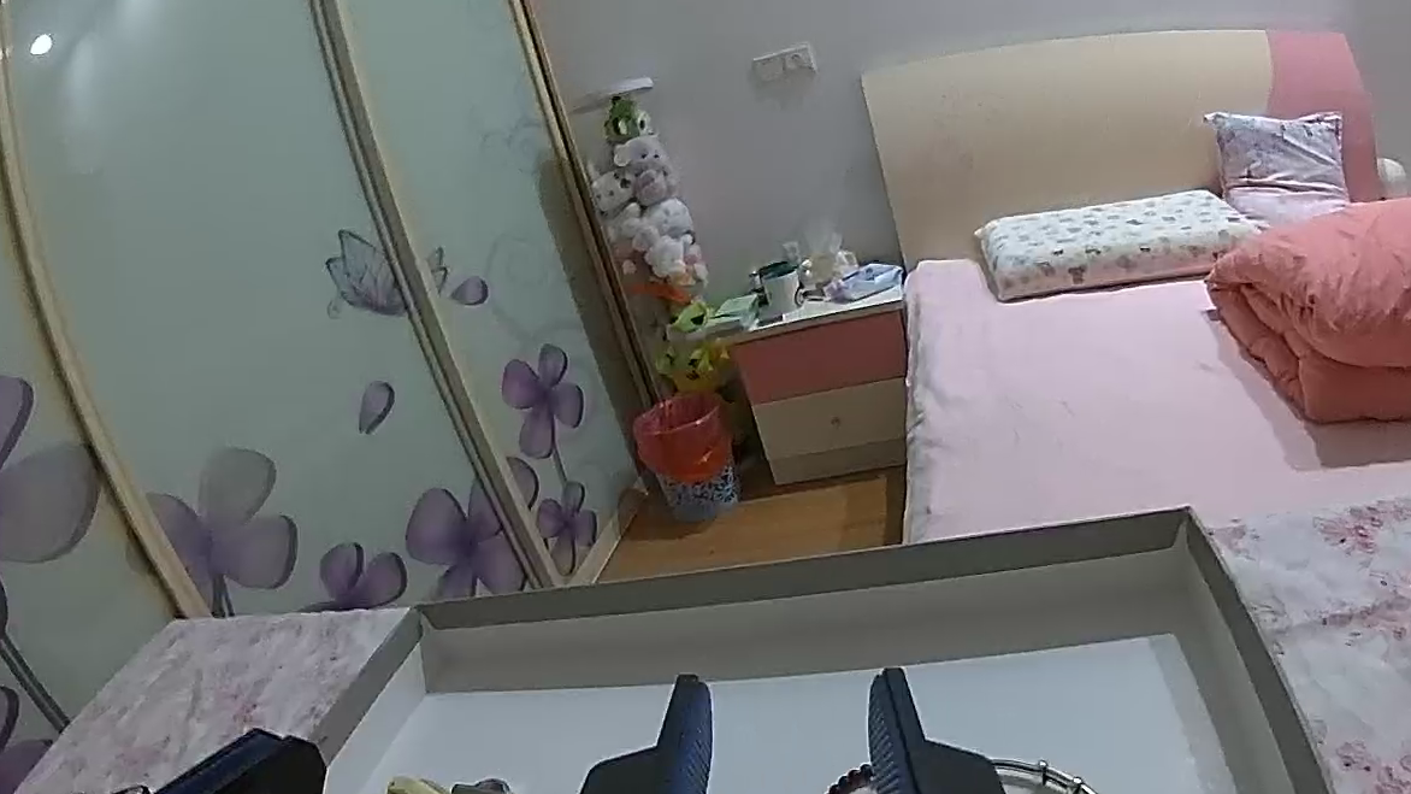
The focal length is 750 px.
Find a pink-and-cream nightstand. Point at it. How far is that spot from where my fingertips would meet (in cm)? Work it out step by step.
Where the fingertips would meet: pixel (797, 713), depth ~ 12.9 cm
Pink-and-cream nightstand: pixel (822, 375), depth ~ 183.9 cm
Ahead = object depth - fingertip depth = 183.9 - 12.9 = 171.0 cm
Right of the fingertips ~ 7.7 cm
Down from the fingertips ~ -36.7 cm
Straight-line distance = sqrt(ahead**2 + right**2 + down**2) = sqrt(171.0**2 + 7.7**2 + (-36.7)**2) = 175.1 cm
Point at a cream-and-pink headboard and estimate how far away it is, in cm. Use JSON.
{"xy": [1043, 124], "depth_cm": 167.0}
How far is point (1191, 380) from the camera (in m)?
1.025
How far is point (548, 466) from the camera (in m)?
1.739
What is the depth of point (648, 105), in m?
1.868
